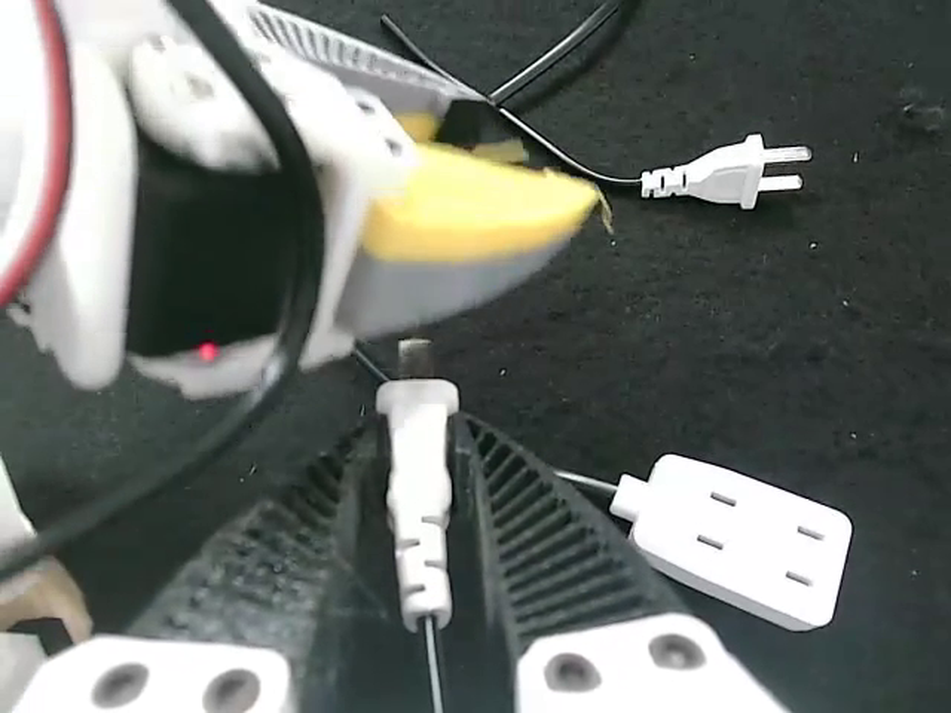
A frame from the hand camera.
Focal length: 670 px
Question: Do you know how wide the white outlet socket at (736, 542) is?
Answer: Approximately 3.2 cm

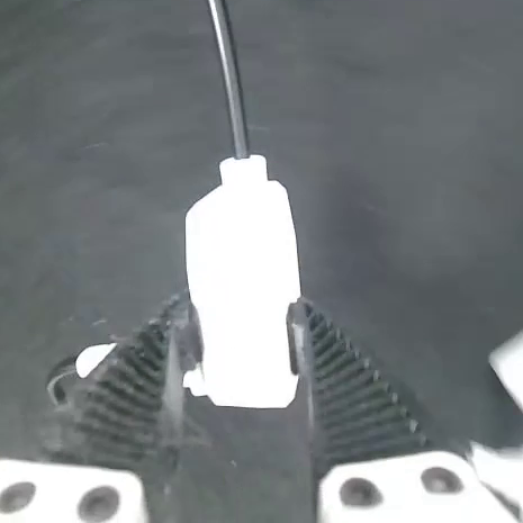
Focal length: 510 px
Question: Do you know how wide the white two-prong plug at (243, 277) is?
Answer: Approximately 2.9 cm

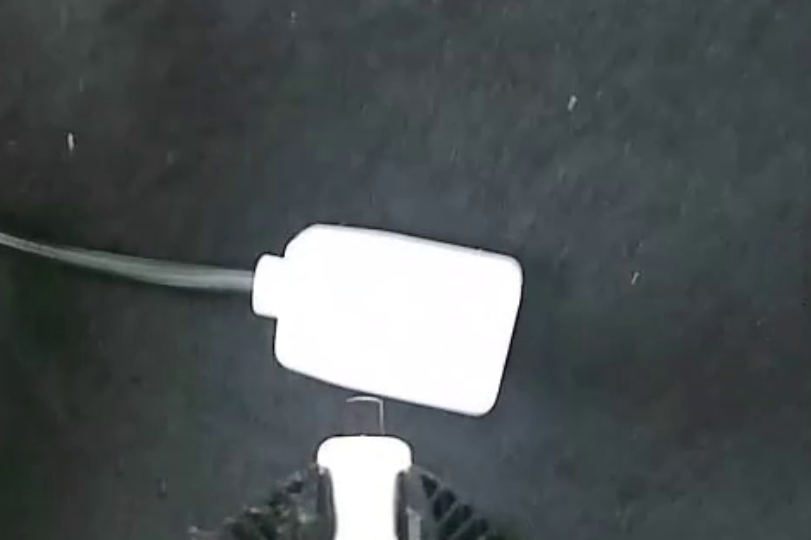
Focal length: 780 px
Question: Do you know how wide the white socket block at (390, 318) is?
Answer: Approximately 3.3 cm

